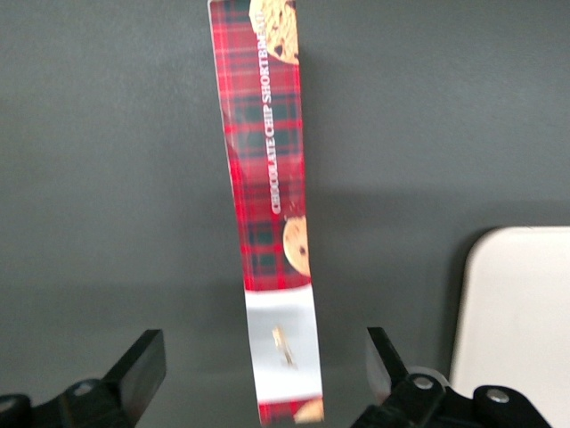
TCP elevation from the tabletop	4.5in
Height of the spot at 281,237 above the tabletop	3.5in
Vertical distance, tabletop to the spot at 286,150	3.5in
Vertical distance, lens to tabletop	10.3in
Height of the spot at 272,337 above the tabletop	3.4in
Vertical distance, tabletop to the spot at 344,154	0.0in
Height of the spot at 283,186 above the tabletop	3.5in
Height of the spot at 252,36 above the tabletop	3.5in
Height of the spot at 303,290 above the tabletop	3.5in
